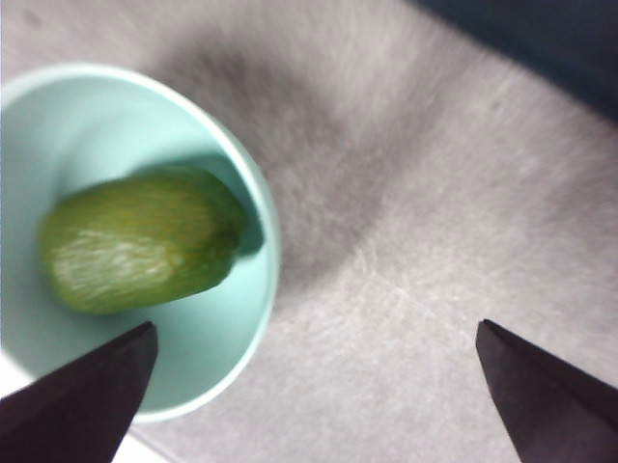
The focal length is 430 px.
Estimate how far the teal bowl @ (84, 124) sits to the left or right of the gripper tips. Use centimeters. Reply in plain English.

The horizontal offset in the image from the tool tip to the teal bowl @ (84, 124) is 9.0 centimeters to the left.

In the direction the gripper is pointing, how far off is the teal bowl @ (84, 124), in centimeters? Reply in plain English.

Moving straight along its axis, the tool tip reaches the level of the teal bowl @ (84, 124) after 6.7 centimeters.

To line the tool tip up with the teal bowl @ (84, 124), do you move up or down in the image? Reply in plain English.

As shown by the wrist cam, the gripper reaches the teal bowl @ (84, 124) in aim by moving up.

